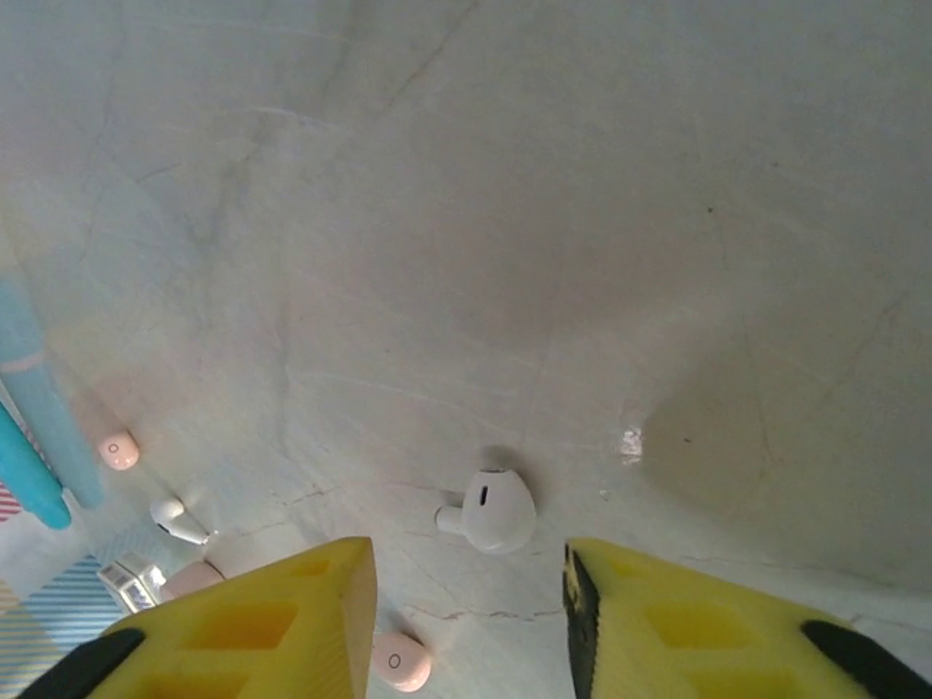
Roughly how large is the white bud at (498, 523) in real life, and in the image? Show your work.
Physical size ≈ 1.6 cm
Endpoints: (466, 489), (521, 547)
Size in pixels = √((521 − 466)² + (547 − 489)²) = 80 px
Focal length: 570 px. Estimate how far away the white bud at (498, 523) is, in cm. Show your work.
Distance = focal length × physical size ÷ size in pixels = 570 × 1.6 ÷ 80 = 11.4 cm
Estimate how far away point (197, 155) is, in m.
0.128
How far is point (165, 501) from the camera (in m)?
0.284
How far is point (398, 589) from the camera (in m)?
0.178
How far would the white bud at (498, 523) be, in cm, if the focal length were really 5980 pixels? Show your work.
Distance = focal length × physical size ÷ size in pixels = 5980 × 1.6 ÷ 80 = 119.6 cm
